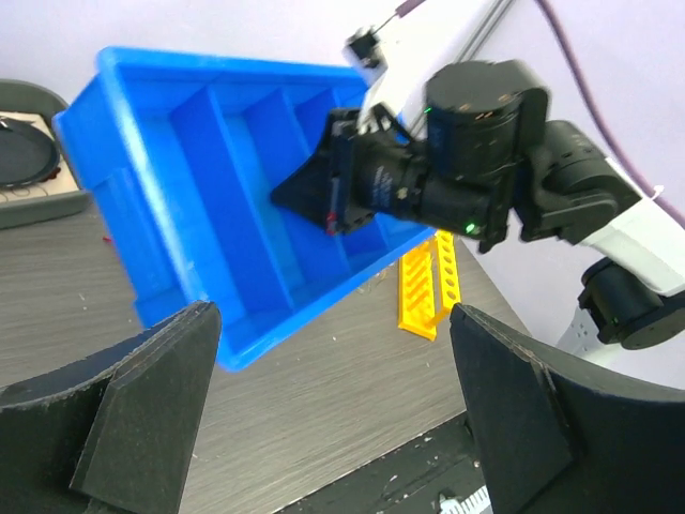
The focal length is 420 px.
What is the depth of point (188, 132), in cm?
33.1
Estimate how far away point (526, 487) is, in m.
0.090
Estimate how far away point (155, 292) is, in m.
0.262
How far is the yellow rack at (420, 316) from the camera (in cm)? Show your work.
Actual span ≈ 11.9 cm
Opposite edges: (399, 284), (458, 285)
Apparent span = √((458 − 399)² + (285 − 284)²) = 59 px
Depth = focal length × actual span / apparent span = 420 × 11.9 / 59 = 84.7 cm
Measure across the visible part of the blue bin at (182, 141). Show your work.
Actual span ≈ 20.1 cm
Opposite edges: (184, 54), (308, 321)
Apparent span = √((308 − 184)² + (321 − 54)²) = 294 px
